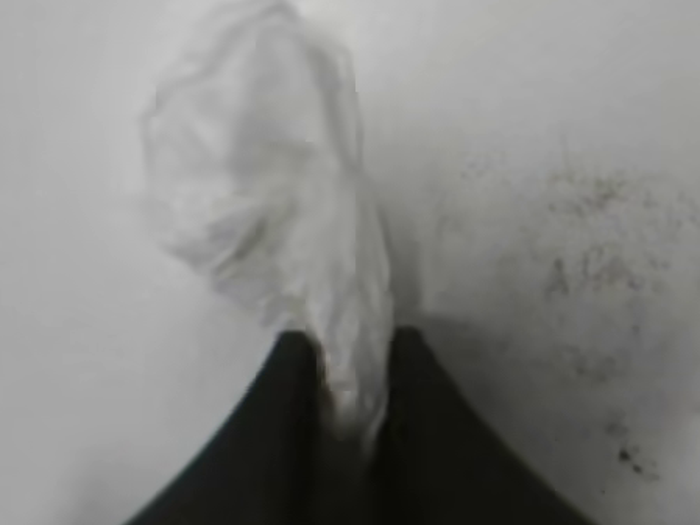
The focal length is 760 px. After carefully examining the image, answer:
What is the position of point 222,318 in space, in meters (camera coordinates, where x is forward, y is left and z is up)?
(0.122, 0.020, -0.009)

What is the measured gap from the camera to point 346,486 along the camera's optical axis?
0.382 ft

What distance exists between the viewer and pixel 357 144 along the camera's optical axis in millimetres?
115

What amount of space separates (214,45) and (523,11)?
45mm

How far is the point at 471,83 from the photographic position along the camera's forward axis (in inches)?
4.42

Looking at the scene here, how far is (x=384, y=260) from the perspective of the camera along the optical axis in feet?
0.39

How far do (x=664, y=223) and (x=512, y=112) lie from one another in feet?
0.09

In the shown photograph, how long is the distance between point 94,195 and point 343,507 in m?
0.06

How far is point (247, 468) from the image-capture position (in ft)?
0.27

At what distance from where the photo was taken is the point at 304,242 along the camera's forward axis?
11.2cm

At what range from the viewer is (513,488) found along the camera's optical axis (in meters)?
0.08

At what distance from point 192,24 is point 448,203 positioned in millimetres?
47

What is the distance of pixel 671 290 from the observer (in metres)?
0.12

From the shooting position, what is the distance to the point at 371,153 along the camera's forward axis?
4.55 inches

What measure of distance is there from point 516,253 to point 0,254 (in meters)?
0.08

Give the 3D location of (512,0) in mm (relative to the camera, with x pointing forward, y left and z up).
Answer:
(110, -23, 38)

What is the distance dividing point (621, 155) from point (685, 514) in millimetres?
59

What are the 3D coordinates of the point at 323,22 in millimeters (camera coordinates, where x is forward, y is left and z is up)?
(112, 4, 35)
